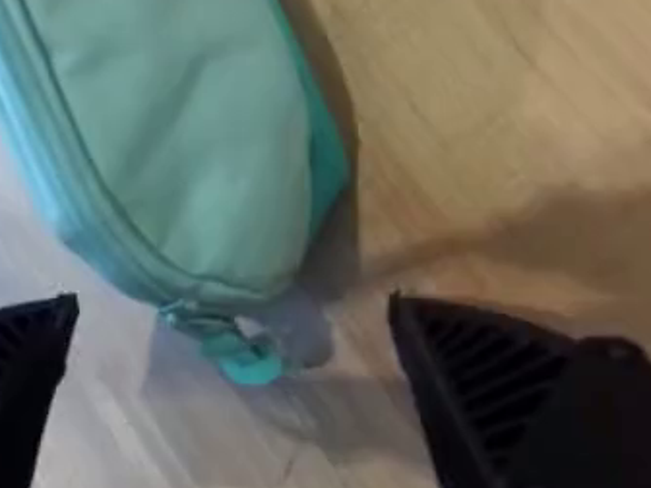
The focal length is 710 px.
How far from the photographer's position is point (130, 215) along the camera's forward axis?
0.524ft

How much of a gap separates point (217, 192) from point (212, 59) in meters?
0.033

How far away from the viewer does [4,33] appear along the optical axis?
0.147 meters

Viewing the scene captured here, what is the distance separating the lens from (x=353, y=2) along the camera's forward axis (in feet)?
0.717

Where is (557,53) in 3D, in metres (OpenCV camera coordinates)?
(0.062, -0.052, 0.205)

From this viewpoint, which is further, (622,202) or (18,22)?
(622,202)

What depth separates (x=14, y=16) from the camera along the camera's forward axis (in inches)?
5.85

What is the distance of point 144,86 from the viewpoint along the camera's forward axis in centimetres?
16.2

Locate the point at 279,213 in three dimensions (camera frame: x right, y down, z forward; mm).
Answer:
(-12, -8, 183)

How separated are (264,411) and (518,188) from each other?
0.109 m

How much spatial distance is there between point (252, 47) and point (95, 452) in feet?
0.556

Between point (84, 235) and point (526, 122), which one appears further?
point (526, 122)

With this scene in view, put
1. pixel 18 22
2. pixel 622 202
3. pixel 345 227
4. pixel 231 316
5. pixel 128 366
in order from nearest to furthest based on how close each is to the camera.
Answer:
pixel 18 22, pixel 231 316, pixel 622 202, pixel 345 227, pixel 128 366

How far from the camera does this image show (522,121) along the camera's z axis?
0.686 ft

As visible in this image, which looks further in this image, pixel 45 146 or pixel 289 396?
pixel 289 396

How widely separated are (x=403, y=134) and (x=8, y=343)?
5.04 inches

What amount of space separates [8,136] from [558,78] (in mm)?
146

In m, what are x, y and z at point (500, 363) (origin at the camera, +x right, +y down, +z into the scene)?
(0.036, 0.025, 0.153)

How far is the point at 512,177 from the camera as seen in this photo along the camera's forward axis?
212mm

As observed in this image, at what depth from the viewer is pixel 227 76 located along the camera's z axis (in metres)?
0.176

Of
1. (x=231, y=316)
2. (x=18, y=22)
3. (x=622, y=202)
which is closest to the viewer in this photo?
(x=18, y=22)

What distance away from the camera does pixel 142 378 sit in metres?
0.254
